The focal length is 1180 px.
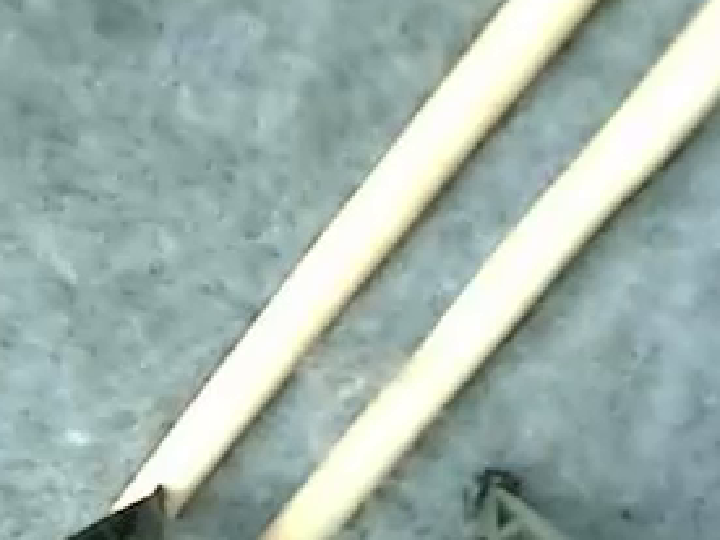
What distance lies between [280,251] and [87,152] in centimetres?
2.0

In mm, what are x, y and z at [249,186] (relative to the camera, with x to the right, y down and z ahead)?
(-10, -8, 107)

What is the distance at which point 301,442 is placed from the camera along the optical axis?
0.392 ft

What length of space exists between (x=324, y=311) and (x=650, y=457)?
0.125ft

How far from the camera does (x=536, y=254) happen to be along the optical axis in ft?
0.366

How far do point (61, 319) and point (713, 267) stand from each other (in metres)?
0.061

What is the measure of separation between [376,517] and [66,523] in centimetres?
3.3

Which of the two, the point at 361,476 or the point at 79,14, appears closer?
the point at 79,14

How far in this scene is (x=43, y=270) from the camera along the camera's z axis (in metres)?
0.109

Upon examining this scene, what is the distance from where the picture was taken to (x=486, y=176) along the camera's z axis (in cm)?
10.9

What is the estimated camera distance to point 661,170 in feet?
0.363

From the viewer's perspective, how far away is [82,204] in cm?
10.6

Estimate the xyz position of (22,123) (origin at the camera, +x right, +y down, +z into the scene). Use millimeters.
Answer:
(-30, -13, 103)

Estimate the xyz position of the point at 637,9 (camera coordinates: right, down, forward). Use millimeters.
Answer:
(23, -21, 104)

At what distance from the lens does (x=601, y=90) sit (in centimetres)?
10.7

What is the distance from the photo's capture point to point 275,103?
104 millimetres

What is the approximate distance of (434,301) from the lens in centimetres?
11.4

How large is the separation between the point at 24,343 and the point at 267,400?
2.5 centimetres

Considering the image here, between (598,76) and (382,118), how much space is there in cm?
1.9
